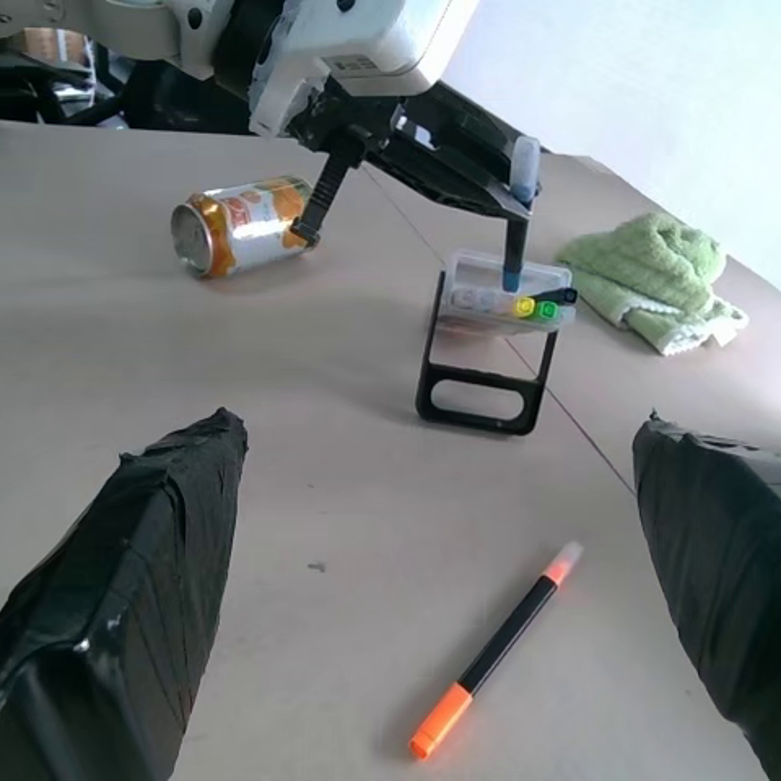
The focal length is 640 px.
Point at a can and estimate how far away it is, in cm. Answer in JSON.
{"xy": [241, 226], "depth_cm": 44.2}
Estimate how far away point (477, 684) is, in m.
0.258
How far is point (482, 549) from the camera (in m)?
0.322
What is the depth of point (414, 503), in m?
0.338
